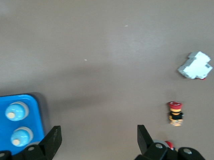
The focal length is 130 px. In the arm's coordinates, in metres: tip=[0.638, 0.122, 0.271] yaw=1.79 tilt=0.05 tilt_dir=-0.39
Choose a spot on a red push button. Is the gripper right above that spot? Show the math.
Red push button: at (176, 113)
Spot straight below the gripper: (105, 85)
Offset right in the image: about 0.230 m
Offset up in the image: about -0.088 m
Image right, in the arm's axes = (cos(yaw), sin(yaw)) = (cos(1.79), sin(1.79)) = (-0.217, 0.976)
Image up, in the arm's axes = (-sin(yaw), cos(yaw)) = (-0.976, -0.217)
Move = offset right * image right + offset up * image up = 0.230 * (-0.217, 0.976) + (-0.088) * (-0.976, -0.217) = (0.036, 0.244) m
New position = tip + move = (0.638, 0.122) + (0.036, 0.244) = (0.674, 0.366) m
Length of the move = sqrt(0.036^2 + 0.244^2) = 0.247 m
Lined up (within 0.02 m)? 0.247 >= 0.02, so no
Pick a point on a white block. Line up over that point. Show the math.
White block: at (195, 65)
Spot straight below the gripper: (105, 85)
Offset right in the image: about 0.275 m
Offset up in the image: about 0.069 m
Image right, in the arm's axes = (cos(yaw), sin(yaw)) = (cos(1.79), sin(1.79)) = (-0.217, 0.976)
Image up, in the arm's axes = (-sin(yaw), cos(yaw)) = (-0.976, -0.217)
Move = offset right * image right + offset up * image up = 0.275 * (-0.217, 0.976) + 0.069 * (-0.976, -0.217) = (-0.127, 0.253) m
New position = tip + move = (0.638, 0.122) + (-0.127, 0.253) = (0.511, 0.375) m
Length of the move = sqrt((-0.127)^2 + 0.253^2) = 0.283 m
Lined up to begin with (within 0.02 m)? 0.283 >= 0.02, so no
